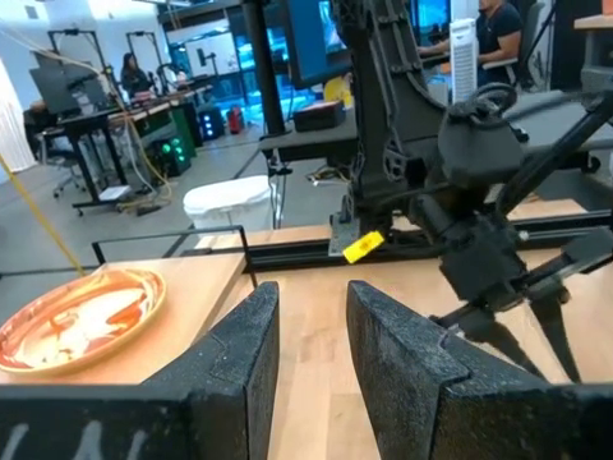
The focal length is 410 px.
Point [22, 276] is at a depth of 2.91m.
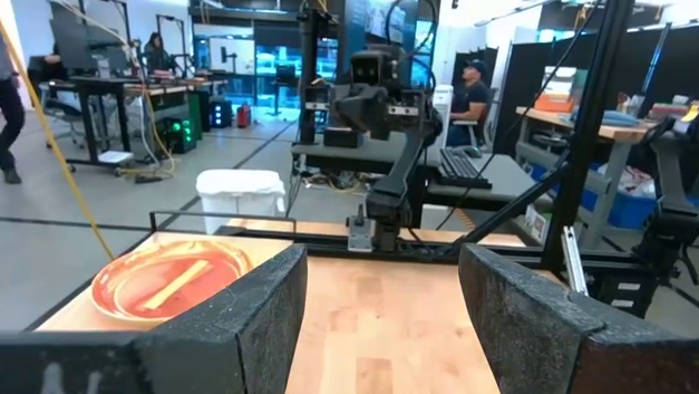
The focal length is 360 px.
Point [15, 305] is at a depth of 1.74m.
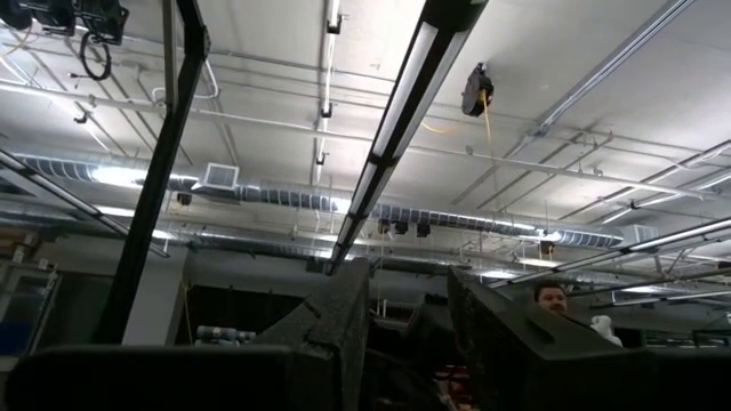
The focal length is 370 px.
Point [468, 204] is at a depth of 4.23m.
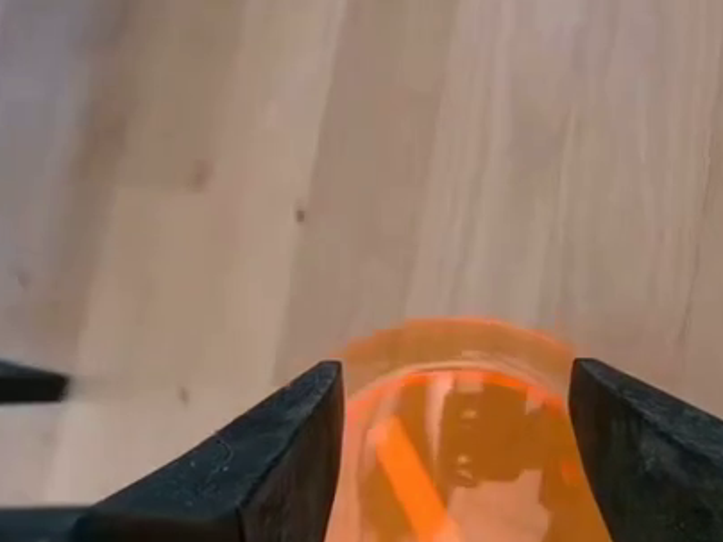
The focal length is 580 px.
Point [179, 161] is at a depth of 0.25m.
